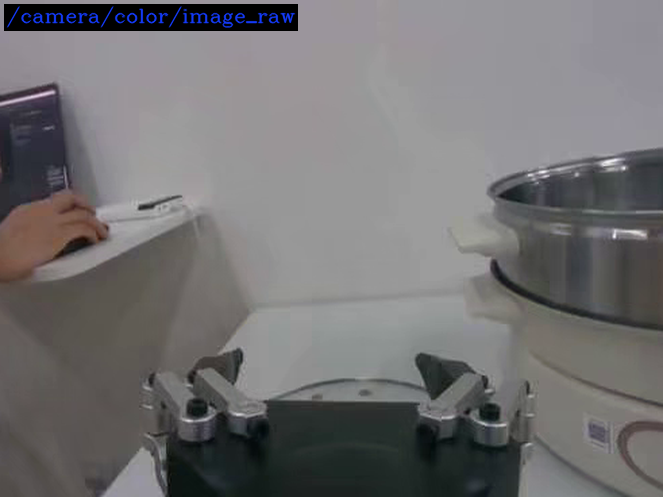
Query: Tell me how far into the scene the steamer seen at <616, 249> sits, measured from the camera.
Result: About 28.6 cm
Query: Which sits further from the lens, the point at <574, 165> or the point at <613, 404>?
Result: The point at <574, 165>
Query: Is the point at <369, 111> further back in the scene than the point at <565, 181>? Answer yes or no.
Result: Yes
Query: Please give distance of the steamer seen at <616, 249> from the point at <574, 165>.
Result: About 23.1 cm
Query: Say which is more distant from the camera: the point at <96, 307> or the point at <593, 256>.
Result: The point at <96, 307>
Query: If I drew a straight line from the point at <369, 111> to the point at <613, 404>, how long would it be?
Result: About 51.6 cm
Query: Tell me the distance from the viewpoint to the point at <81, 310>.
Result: About 91.0 cm
